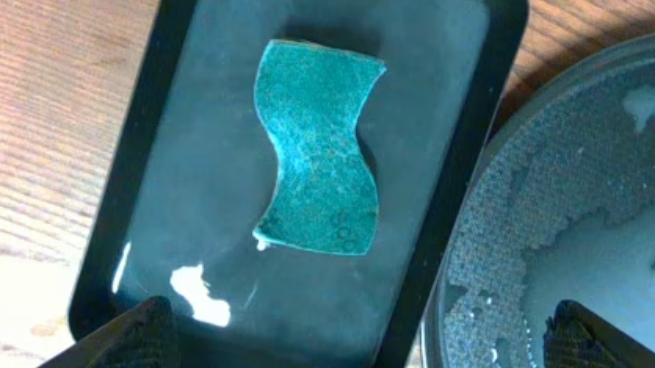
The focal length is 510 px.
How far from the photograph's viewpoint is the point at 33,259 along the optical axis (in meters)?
0.32

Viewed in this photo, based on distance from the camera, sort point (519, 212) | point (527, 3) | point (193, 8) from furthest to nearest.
point (519, 212), point (193, 8), point (527, 3)

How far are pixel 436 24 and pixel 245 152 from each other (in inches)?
5.47

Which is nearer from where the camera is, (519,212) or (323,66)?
(323,66)

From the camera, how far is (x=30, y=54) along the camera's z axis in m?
0.30

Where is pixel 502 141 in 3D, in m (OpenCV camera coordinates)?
(0.109, -0.026, 0.308)

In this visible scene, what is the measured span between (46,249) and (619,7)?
383 mm

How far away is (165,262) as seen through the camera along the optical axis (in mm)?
318

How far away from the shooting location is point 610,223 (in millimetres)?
325

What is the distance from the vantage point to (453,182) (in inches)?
11.96

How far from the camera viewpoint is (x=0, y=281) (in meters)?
0.32

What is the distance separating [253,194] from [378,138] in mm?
83

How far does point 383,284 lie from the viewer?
12.79 inches

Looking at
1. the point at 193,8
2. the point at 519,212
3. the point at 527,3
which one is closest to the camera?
the point at 527,3

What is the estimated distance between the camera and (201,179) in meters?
0.31

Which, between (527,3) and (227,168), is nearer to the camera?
(527,3)

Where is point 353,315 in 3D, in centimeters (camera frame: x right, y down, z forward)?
(1.7, 8.2, 32.8)

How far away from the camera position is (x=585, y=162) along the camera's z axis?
31.6 centimetres

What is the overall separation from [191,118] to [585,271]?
270mm

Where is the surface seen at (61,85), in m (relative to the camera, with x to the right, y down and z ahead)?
(-0.153, -0.057, 0.299)

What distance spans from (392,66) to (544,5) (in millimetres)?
104

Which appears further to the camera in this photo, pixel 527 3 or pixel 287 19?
pixel 287 19

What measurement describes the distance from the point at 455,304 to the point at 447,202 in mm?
71
